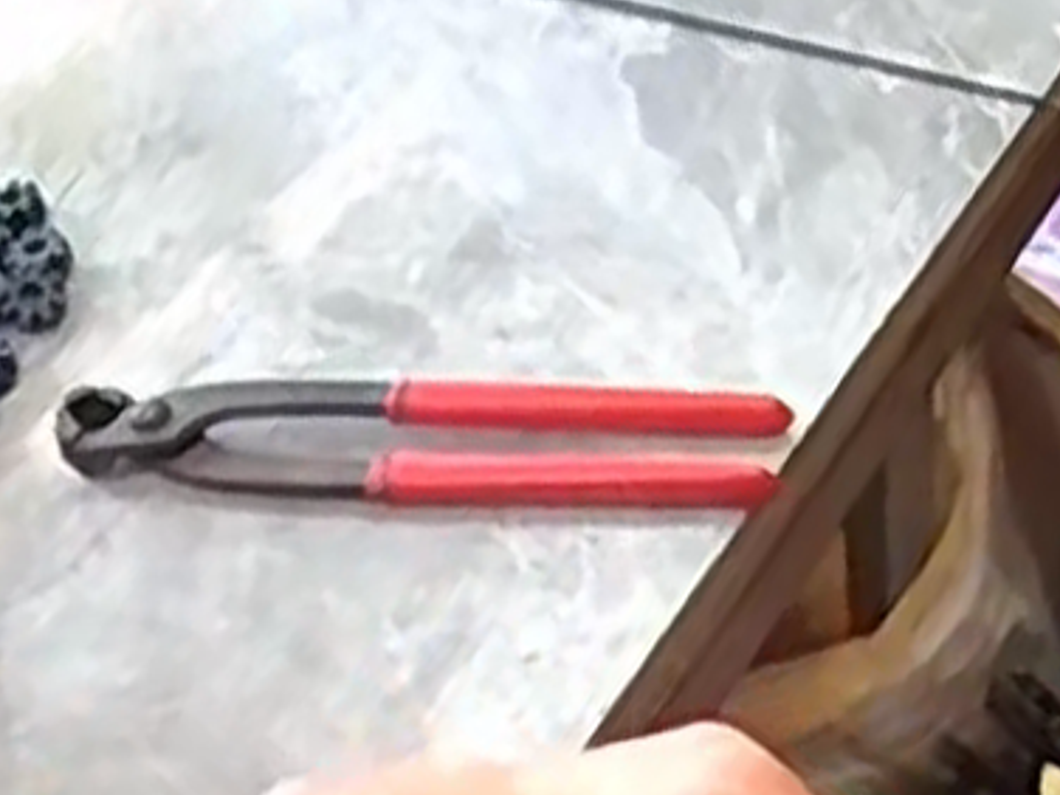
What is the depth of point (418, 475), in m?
0.552
